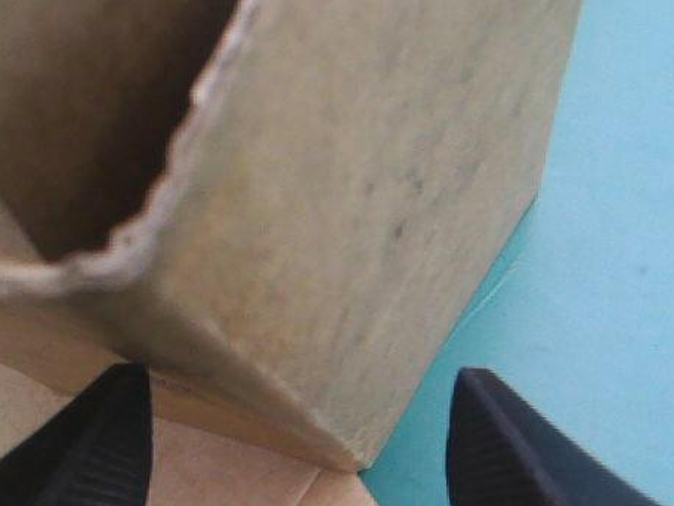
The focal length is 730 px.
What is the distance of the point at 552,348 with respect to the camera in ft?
0.727

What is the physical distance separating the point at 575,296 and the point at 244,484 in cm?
11.3

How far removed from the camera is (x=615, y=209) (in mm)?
234

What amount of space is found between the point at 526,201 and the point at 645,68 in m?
0.072

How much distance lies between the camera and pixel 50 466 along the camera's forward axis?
84 millimetres

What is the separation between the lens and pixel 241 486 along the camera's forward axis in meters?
0.213

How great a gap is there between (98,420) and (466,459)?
54 millimetres

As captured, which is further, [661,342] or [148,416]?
[661,342]

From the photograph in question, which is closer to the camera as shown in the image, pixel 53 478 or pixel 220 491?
pixel 53 478

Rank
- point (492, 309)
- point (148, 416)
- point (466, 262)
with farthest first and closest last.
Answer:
point (492, 309), point (466, 262), point (148, 416)

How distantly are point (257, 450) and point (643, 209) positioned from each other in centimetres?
13.9

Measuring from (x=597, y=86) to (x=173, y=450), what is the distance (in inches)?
7.11

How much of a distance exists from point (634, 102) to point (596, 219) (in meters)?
0.044

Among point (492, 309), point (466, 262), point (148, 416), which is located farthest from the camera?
point (492, 309)

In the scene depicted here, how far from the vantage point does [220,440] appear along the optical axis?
0.218 metres

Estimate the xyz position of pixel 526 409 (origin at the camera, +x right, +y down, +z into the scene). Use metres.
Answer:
(0.027, 0.022, 0.106)

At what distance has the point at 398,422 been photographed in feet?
0.719

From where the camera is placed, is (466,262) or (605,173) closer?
(466,262)

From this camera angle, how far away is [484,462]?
106mm

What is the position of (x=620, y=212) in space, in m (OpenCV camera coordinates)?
(0.088, -0.013, 0.234)

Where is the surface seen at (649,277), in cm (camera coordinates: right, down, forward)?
(9.3, 0.7, 22.6)

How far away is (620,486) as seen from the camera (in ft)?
0.289

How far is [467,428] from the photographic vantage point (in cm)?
11.2
